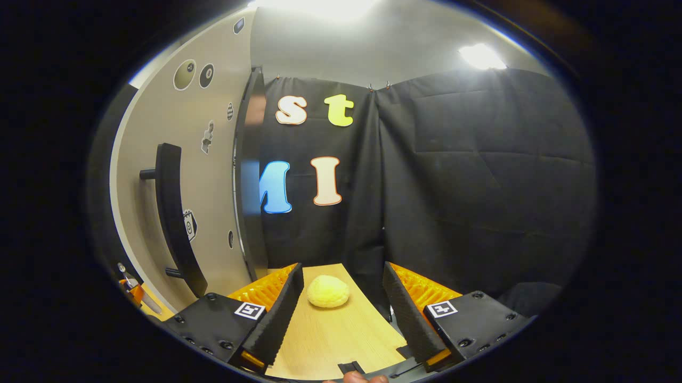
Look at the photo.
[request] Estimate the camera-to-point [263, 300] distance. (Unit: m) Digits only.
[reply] 0.073
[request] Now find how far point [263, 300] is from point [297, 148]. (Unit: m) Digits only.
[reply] 0.886
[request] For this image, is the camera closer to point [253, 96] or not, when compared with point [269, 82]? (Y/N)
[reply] Y.
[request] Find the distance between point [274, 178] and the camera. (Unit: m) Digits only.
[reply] 0.806
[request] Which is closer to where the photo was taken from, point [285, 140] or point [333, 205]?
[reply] point [285, 140]
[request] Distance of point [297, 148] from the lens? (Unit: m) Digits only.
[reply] 0.858
